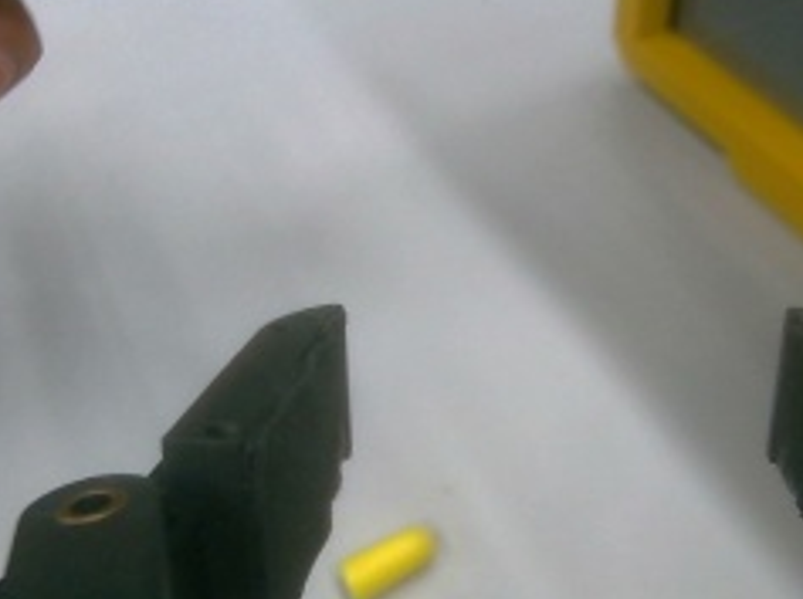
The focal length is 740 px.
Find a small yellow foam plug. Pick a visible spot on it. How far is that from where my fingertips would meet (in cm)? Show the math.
Where the fingertips would meet: pixel (551, 347), depth ≈ 11.2 cm
Small yellow foam plug: pixel (377, 566), depth ≈ 18.4 cm
Ahead = object depth − fingertip depth = 18.4 − 11.2 = 7.2 cm
Right of the fingertips ≈ -3.8 cm
Down from the fingertips ≈ 5.9 cm
Distance = √(ahead² + right² + down²) = √(7.2² + (-3.8)² + 5.9²) = 10.1 cm
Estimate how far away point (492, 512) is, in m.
0.202
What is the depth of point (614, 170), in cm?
27.6
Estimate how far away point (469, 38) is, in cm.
32.8
